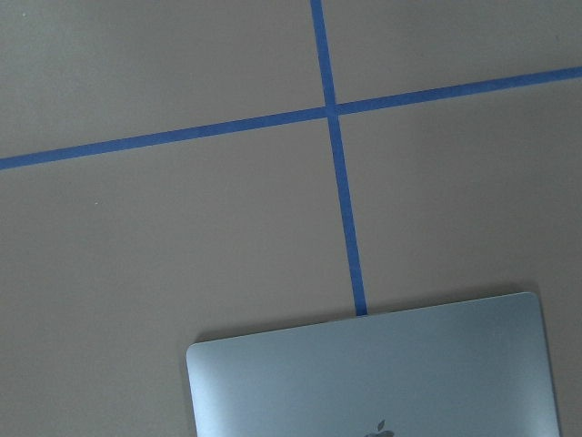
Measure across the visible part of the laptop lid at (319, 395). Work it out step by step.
True span: about 30.5 cm
Edge pixels: (194, 414), (548, 363)
Span in pixels = sqrt((548 - 194)^2 + (414 - 363)^2) = 358 px
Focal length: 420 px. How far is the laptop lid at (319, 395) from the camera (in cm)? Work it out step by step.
Distance = focal length * true span / span in pixels = 420 * 30.5 / 358 = 35.8 cm
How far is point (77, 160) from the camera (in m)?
0.380
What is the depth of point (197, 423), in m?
0.366
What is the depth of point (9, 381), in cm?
38.0
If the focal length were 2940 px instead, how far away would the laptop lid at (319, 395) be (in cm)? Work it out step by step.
Distance = focal length * true span / span in pixels = 2940 * 30.5 / 358 = 250.5 cm
